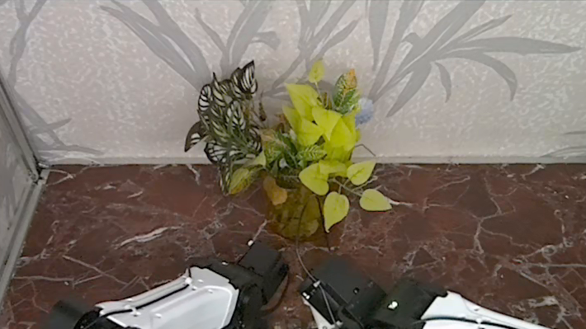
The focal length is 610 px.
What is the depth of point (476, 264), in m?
1.08
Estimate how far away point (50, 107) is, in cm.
116.4
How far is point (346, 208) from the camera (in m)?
0.92
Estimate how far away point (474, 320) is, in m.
0.57
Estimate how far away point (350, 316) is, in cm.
65.8
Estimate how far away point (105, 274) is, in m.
1.06
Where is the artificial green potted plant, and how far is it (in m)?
(303, 159), 0.929 m
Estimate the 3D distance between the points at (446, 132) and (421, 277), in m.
0.34
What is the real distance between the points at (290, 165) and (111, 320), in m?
0.50
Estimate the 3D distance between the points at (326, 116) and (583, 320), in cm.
54.4
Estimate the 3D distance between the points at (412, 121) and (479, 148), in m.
0.17
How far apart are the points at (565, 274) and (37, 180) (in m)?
1.03
